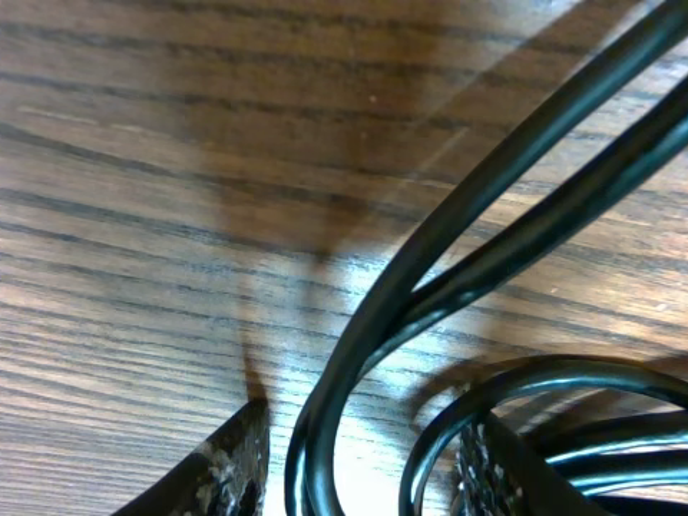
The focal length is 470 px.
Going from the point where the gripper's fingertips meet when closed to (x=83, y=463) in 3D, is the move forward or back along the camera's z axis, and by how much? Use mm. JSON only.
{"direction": "forward", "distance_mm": 18}

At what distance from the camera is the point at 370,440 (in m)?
0.099

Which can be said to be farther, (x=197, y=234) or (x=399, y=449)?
(x=399, y=449)

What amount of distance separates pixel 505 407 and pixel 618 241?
0.129 feet

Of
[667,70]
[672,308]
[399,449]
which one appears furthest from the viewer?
[399,449]

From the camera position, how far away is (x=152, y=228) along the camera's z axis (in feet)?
0.234

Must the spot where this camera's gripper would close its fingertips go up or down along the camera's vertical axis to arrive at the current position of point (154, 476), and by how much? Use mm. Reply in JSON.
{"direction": "down", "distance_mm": 19}

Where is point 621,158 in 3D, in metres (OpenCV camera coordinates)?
(0.035, -0.013, 0.057)

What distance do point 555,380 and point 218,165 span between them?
6.7 centimetres

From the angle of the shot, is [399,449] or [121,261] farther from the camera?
[399,449]

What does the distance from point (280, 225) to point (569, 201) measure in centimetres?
4.1

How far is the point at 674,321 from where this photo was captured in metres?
0.076

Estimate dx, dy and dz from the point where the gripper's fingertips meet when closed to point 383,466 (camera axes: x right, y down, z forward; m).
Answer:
(0.004, 0.013, 0.010)

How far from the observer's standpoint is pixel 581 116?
0.181 feet

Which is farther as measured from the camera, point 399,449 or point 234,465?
point 399,449

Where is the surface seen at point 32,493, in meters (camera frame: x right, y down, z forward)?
(-0.080, 0.060, 0.123)

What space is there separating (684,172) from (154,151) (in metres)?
0.071

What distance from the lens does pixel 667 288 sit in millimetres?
72

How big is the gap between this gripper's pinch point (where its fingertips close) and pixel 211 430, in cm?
3.4

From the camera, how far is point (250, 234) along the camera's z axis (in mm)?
71

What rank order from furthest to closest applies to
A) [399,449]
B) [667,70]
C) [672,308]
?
1. [399,449]
2. [672,308]
3. [667,70]

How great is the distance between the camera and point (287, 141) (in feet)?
0.202

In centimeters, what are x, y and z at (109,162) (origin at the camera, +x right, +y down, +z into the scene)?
(-3.2, -1.3, 6.5)

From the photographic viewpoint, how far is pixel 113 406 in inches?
3.88

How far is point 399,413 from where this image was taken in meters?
0.093
